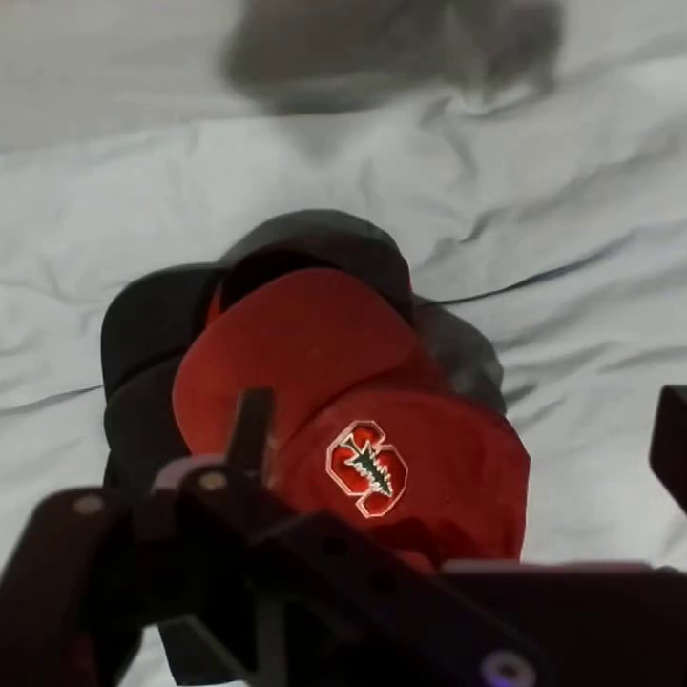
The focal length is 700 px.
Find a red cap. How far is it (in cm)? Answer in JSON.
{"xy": [392, 454], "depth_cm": 35.9}
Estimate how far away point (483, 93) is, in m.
0.422
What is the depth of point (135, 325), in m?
0.482
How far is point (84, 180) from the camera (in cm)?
46.1
